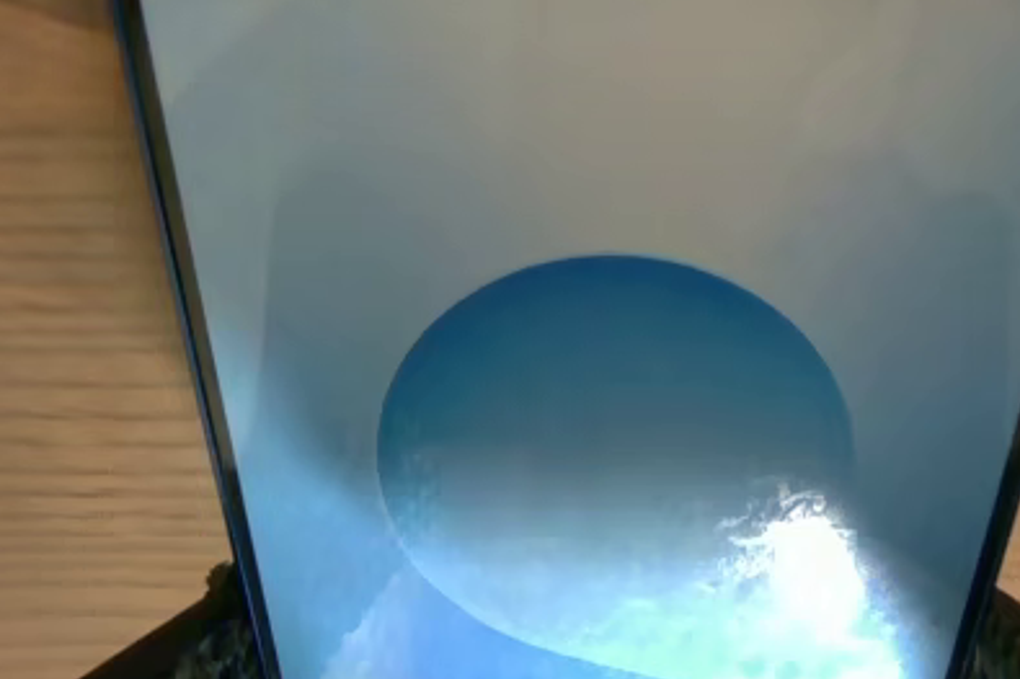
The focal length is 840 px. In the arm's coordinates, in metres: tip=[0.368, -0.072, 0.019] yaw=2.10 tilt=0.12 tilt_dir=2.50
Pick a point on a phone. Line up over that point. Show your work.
Phone: pixel (636, 151)
Spot straight below the gripper: (607, 638)
Gap right in the image ≈ 0.001 m
Gap up in the image ≈ 0.056 m
Image right, in the arm's axes = (cos(yaw), sin(yaw)) = (cos(2.10), sin(2.10)) = (-0.505, 0.863)
Image up, in the arm's axes = (-sin(yaw), cos(yaw)) = (-0.863, -0.505)
Move = gap right × image right + gap up × image up = 0.001 × (-0.505, 0.863) + 0.056 × (-0.863, -0.505) = (-0.049, -0.027) m
Goal = tip + move = (0.368, -0.072) + (-0.049, -0.027) = (0.319, -0.099) m
Distance to move = √((-0.049)² + (-0.027)²) = 0.056 m
Lined up to begin with (within 0.02 m)? 0.056 ≥ 0.02, so no
